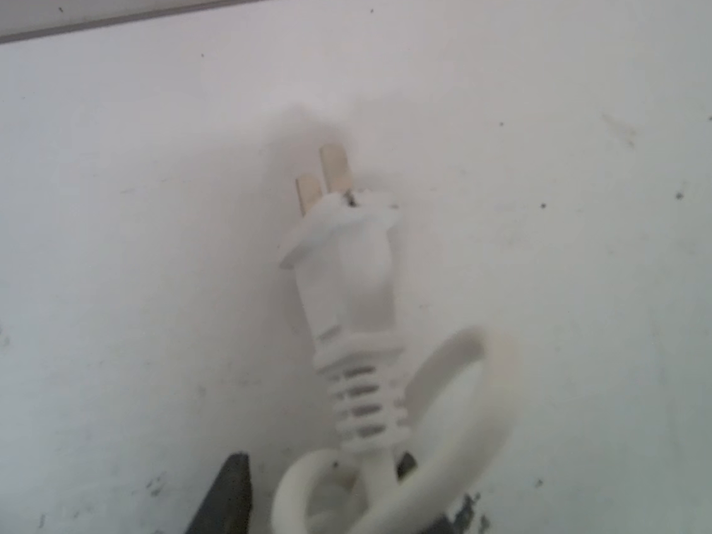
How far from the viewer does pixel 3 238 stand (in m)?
0.099

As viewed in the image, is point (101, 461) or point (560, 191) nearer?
point (101, 461)

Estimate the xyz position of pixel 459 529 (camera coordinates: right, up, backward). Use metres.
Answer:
(0.023, -0.056, -0.104)

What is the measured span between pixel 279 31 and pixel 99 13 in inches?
2.26

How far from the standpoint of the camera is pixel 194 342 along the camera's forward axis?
102 millimetres

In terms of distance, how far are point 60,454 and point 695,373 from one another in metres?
0.154

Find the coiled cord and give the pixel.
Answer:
[370,521]

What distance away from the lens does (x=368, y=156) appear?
0.113 meters

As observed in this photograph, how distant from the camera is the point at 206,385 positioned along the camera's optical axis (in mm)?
101

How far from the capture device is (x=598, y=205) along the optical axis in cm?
11.9

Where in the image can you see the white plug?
(345, 265)

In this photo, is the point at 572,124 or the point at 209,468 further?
the point at 572,124

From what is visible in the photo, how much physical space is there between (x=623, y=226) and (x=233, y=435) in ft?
0.367

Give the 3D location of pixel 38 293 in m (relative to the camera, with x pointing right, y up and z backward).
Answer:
(-0.079, -0.006, -0.099)

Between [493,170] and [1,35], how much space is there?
147mm

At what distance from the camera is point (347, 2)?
12.0 cm

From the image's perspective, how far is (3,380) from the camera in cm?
9.5

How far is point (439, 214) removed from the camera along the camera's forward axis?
0.114m

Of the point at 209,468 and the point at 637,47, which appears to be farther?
the point at 637,47
